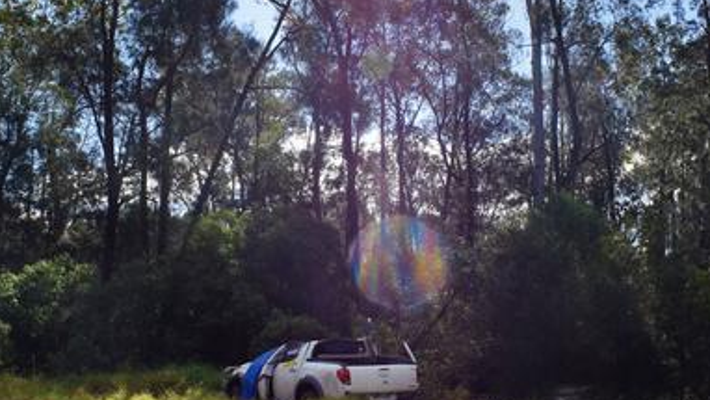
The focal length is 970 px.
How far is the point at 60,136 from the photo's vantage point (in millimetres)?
47323

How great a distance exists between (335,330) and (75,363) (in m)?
7.76

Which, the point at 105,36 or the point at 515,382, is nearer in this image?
the point at 515,382

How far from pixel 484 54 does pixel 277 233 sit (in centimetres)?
1640

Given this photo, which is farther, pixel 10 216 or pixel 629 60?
pixel 10 216

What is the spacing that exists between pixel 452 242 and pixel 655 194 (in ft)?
62.5

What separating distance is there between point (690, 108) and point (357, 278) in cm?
1574

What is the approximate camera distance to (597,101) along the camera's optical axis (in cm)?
4413

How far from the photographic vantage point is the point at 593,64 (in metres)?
39.2

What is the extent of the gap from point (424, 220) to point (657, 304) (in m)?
28.2

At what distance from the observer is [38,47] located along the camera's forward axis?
124ft

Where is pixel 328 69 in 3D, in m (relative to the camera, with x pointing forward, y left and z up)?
(37.23, 0.99, 4.91)

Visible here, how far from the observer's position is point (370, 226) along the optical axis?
44007 millimetres

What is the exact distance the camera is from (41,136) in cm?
5255

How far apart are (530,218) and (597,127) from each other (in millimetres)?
26570

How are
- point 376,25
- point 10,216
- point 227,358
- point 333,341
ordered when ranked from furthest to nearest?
point 10,216 → point 376,25 → point 227,358 → point 333,341

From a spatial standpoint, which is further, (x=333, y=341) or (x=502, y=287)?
(x=502, y=287)

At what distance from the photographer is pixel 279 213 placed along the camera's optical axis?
2912 centimetres

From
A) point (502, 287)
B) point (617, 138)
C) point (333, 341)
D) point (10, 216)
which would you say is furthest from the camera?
point (10, 216)

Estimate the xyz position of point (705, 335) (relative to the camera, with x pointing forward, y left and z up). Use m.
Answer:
(17.05, -6.37, -2.46)

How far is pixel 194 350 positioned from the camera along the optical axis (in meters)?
27.5

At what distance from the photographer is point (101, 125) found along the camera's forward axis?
42275mm

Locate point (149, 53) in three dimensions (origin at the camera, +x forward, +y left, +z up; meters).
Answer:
(38.92, 7.91, 5.67)
